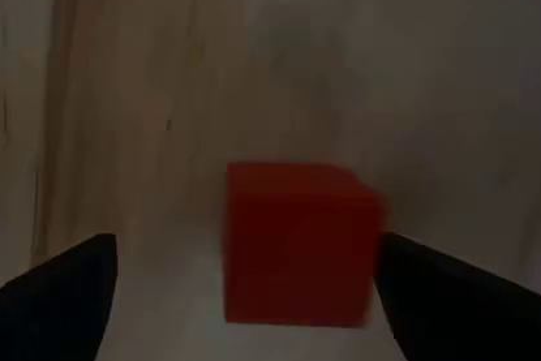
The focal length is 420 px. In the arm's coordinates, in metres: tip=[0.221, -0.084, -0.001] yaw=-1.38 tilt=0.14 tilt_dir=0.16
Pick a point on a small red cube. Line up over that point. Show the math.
Small red cube: at (297, 243)
Going straight down, the gripper lands at: (248, 254)
Gap right in the picture ≈ 0.008 m
Gap up in the picture ≈ 0.013 m
Picture right, in the arm's axes = (cos(yaw), sin(yaw)) = (cos(-1.38), sin(-1.38)) = (0.190, -0.982)
Picture up, in the arm's axes = (-sin(yaw), cos(yaw)) = (0.982, 0.190)
Move = gap right * picture right + gap up * picture up = 0.008 * (0.190, -0.982) + 0.013 * (0.982, 0.190) = (0.014, -0.005) m
Target = tip + move = (0.221, -0.084) + (0.014, -0.005) = (0.235, -0.089) m
Distance to move = sqrt(0.014^2 + (-0.005)^2) = 0.015 m
Lined up before the move (within 0.02 m)? 0.015 < 0.02, so yes
